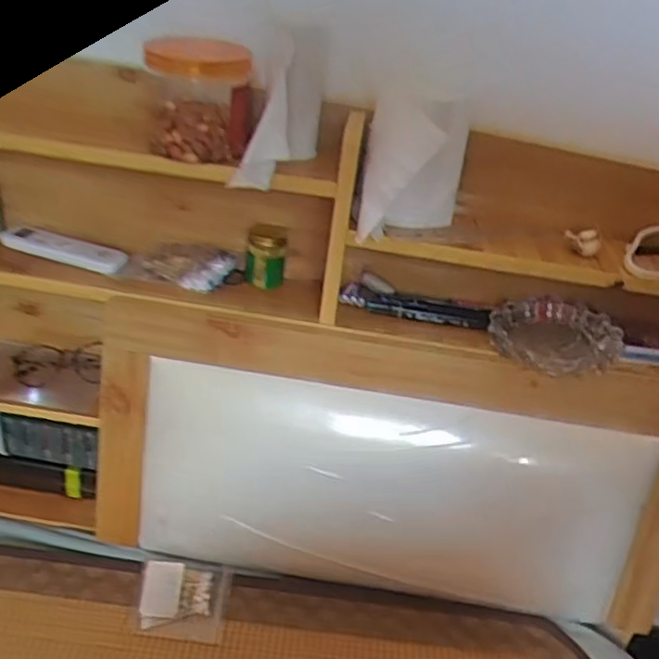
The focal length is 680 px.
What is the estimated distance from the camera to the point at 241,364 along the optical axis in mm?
707

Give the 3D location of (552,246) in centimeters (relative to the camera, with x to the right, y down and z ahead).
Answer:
(22.8, -8.5, 69.9)

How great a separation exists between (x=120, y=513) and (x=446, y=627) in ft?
1.279

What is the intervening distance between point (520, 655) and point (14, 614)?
53.8 centimetres

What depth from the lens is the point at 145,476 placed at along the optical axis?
0.760m

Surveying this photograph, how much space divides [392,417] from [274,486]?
146 millimetres

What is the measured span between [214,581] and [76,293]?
352 millimetres

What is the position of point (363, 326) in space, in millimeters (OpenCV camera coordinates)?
(37, -3, 735)

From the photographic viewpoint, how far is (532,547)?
0.751 meters

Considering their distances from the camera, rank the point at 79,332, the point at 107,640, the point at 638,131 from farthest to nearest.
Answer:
1. the point at 79,332
2. the point at 107,640
3. the point at 638,131

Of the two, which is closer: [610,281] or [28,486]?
[610,281]

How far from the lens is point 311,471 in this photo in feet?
2.359

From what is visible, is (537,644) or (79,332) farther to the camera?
(79,332)

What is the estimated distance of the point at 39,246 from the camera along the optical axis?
0.749 meters

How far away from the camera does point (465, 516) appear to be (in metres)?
0.741

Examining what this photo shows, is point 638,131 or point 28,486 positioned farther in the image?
point 28,486

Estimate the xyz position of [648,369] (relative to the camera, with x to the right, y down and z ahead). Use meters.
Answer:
(0.336, 0.042, 0.722)

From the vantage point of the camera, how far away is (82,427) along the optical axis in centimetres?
79.0

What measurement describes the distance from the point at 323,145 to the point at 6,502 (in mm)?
569

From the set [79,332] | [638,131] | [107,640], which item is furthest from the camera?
[79,332]

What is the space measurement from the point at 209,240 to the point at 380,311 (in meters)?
0.219

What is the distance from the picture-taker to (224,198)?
0.733 m

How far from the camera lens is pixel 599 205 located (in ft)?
2.369
